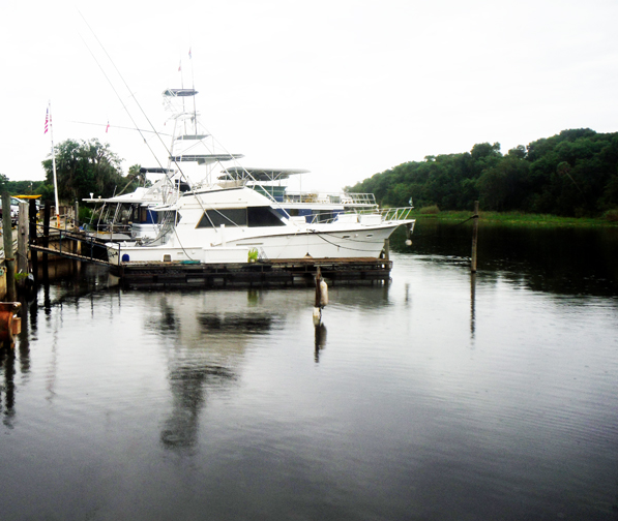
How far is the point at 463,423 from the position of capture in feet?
28.0

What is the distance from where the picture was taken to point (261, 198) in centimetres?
2437

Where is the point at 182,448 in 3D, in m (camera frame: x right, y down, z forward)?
(-1.78, 2.64, 7.59)

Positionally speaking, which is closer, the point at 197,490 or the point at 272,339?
the point at 197,490

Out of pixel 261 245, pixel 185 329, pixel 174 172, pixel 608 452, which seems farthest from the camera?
pixel 174 172

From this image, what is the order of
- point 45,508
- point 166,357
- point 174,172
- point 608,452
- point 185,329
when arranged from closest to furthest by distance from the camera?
point 45,508, point 608,452, point 166,357, point 185,329, point 174,172

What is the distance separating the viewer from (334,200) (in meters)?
32.8

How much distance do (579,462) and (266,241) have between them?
18.3 meters

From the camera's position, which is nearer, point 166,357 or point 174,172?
point 166,357

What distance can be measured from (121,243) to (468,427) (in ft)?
73.5

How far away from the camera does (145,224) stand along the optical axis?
30.4 metres

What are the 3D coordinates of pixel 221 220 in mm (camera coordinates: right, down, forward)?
(-3986, -1805, 24433)

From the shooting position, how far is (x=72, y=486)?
6618mm

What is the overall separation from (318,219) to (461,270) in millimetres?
8176

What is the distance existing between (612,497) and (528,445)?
1391mm

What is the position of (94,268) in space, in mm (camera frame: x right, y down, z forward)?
(-11323, 409, 28504)

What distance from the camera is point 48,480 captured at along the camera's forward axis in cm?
675

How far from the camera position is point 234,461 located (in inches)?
285

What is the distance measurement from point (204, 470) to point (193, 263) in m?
16.5

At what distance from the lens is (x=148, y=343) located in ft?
43.7

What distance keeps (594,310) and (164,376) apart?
1420 cm

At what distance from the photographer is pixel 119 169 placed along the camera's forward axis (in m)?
65.2

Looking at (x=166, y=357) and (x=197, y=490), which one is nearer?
(x=197, y=490)
